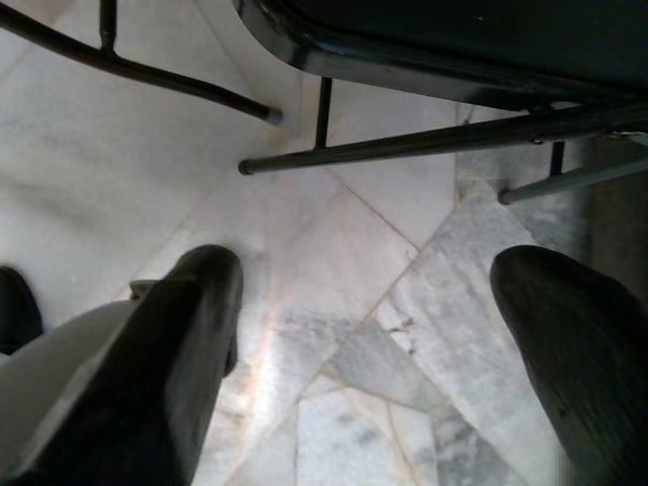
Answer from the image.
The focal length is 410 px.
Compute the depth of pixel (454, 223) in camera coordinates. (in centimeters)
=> About 65.2 cm.
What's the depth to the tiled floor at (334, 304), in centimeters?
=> About 63.6 cm.
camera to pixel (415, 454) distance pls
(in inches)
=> About 26.1 in.
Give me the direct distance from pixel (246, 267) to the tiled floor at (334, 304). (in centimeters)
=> About 14.7 cm.
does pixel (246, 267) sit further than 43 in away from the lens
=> No.
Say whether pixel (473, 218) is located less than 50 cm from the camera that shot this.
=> No.
